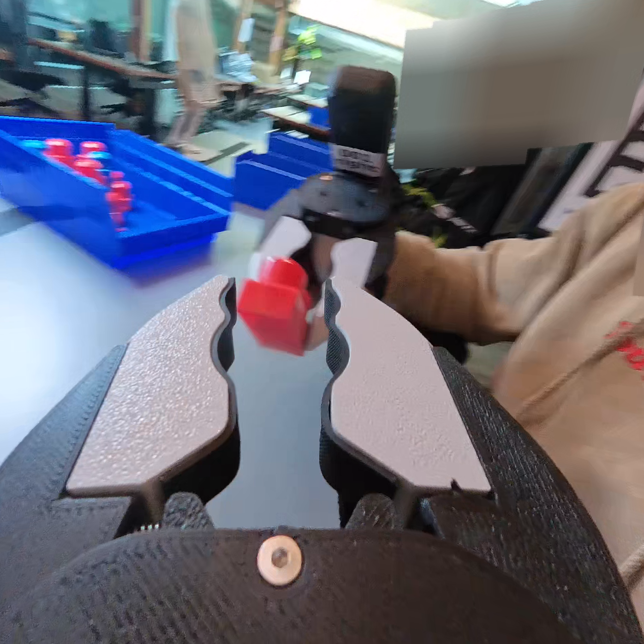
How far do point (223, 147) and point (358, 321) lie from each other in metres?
1.548

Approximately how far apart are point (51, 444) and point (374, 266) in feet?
0.718

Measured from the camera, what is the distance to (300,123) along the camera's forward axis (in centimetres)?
264.9

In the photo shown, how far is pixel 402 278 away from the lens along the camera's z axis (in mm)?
433

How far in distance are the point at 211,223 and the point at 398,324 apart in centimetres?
47.4

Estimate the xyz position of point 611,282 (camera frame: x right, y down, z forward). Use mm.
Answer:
(229, -34, 327)

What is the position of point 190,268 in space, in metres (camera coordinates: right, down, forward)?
(-0.184, -0.075, 0.490)

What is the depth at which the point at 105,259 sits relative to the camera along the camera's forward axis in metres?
0.420

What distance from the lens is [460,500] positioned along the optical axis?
0.216ft

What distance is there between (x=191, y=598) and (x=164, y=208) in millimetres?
651

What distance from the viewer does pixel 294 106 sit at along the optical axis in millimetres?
3781

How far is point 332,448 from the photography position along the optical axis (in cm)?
7.3

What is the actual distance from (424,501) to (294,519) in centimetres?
22.4

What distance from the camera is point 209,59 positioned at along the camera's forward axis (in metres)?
1.140

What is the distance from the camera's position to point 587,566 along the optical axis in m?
0.059

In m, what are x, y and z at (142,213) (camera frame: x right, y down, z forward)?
(-0.299, -0.180, 0.575)

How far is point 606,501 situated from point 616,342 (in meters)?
0.109

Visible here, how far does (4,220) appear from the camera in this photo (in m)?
0.435
